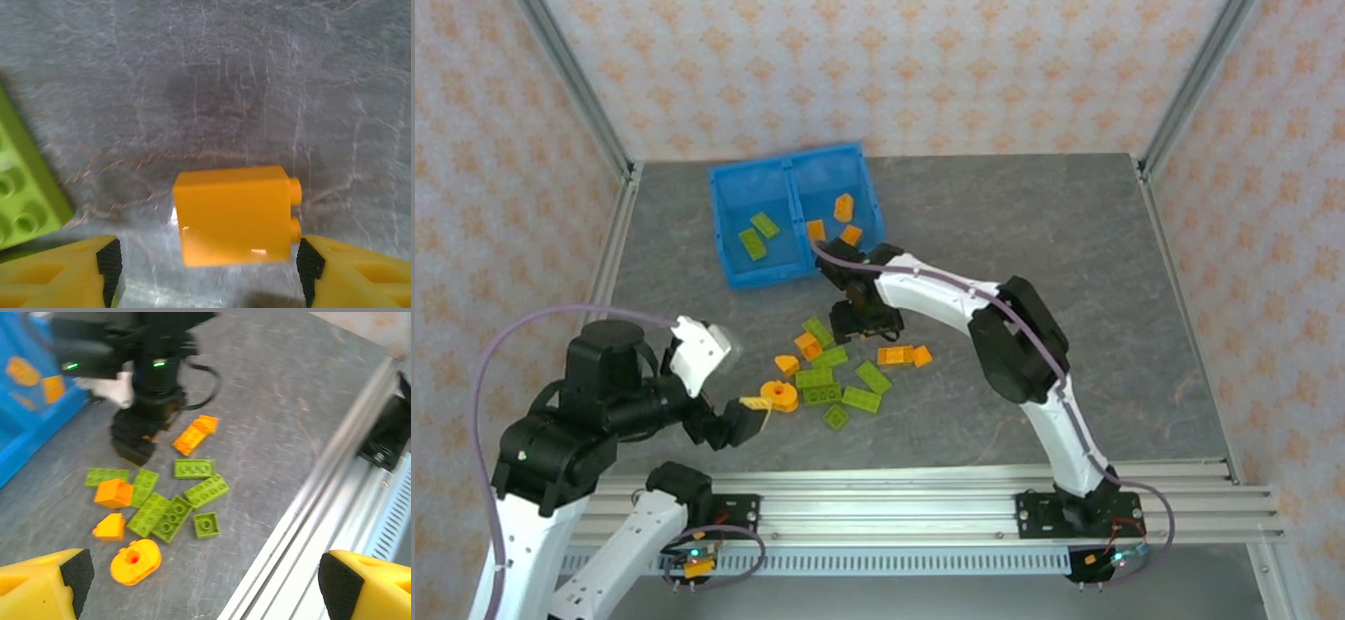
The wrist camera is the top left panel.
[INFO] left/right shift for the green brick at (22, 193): Left: 6.9 cm
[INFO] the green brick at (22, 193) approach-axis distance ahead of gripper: 0.8 cm
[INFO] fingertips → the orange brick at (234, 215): 1.9 cm
